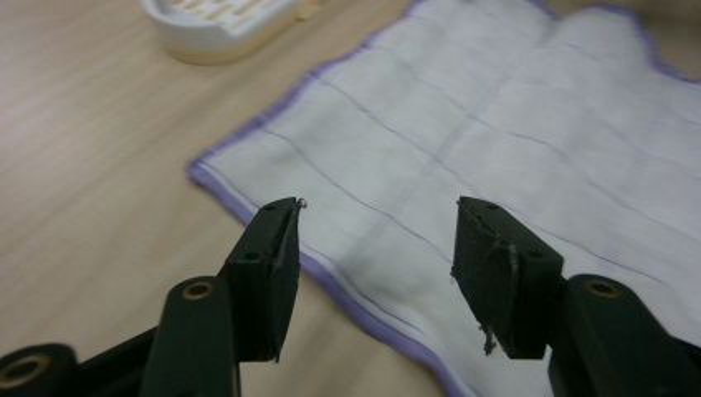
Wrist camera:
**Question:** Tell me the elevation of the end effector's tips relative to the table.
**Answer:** 47 mm

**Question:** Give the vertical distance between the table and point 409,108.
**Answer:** 0 mm

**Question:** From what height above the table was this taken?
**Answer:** 148 mm

